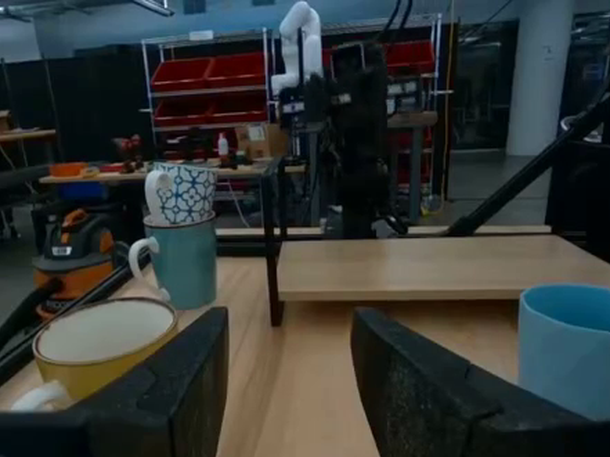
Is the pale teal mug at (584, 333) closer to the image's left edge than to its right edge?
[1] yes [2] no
[2]
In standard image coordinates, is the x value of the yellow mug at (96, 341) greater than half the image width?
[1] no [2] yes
[1]
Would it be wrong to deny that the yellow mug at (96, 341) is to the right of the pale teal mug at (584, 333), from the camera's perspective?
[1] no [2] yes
[1]
